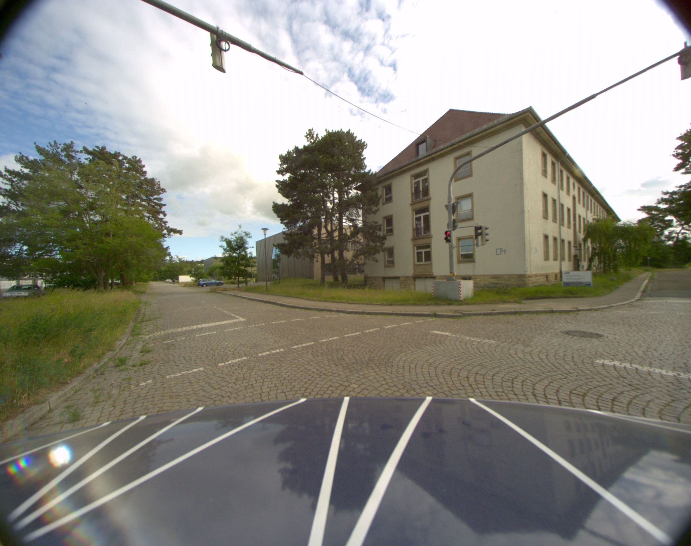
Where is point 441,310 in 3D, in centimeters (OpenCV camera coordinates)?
(397, 156, 1002)

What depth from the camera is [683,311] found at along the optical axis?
8.34 meters

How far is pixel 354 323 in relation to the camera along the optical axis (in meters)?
8.16

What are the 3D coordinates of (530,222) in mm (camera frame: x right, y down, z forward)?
(13250, -3584, 17358)

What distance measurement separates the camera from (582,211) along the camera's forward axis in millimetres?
29801

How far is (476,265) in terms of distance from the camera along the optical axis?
64.1 ft

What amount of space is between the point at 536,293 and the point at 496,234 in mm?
5838

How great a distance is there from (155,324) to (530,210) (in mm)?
22922

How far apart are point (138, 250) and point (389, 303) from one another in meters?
27.1

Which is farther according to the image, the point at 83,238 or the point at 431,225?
the point at 83,238

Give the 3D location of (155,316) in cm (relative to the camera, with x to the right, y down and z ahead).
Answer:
(-899, 207, 1162)

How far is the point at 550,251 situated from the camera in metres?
20.5

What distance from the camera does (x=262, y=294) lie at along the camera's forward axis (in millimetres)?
20389

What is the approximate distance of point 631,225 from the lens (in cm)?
2568

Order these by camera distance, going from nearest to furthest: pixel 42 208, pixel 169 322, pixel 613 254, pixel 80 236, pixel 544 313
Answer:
pixel 544 313
pixel 169 322
pixel 42 208
pixel 80 236
pixel 613 254

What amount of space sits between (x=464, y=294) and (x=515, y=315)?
2312 mm

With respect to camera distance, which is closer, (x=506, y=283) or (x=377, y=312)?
(x=377, y=312)

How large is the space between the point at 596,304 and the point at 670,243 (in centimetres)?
8420

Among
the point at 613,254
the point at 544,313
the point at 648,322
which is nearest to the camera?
the point at 648,322

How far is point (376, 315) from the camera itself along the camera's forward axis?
9873 mm

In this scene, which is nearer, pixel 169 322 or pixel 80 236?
pixel 169 322

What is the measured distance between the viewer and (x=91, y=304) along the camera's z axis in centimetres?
1115

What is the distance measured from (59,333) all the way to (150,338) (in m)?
2.61
